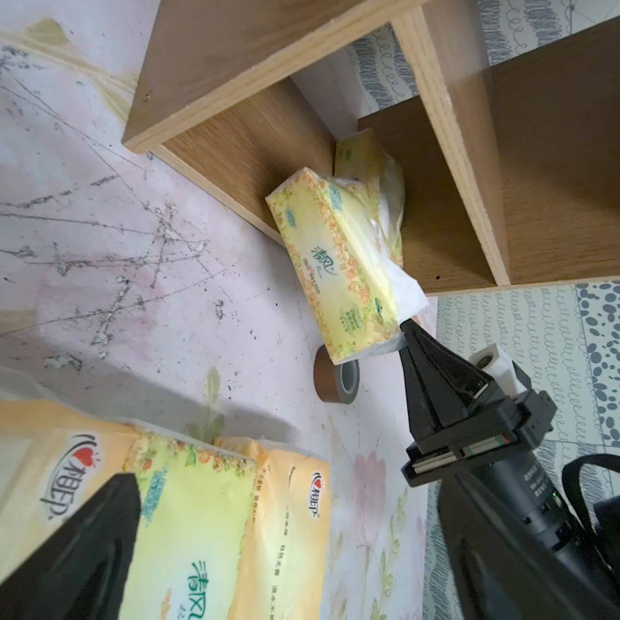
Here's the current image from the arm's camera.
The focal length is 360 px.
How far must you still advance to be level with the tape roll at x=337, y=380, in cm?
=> 22.0 cm.
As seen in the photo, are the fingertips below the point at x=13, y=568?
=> No.
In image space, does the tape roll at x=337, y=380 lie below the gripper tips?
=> No.
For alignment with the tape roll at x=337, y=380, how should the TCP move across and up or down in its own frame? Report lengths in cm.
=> Right: 4.8 cm; down: 15.2 cm.
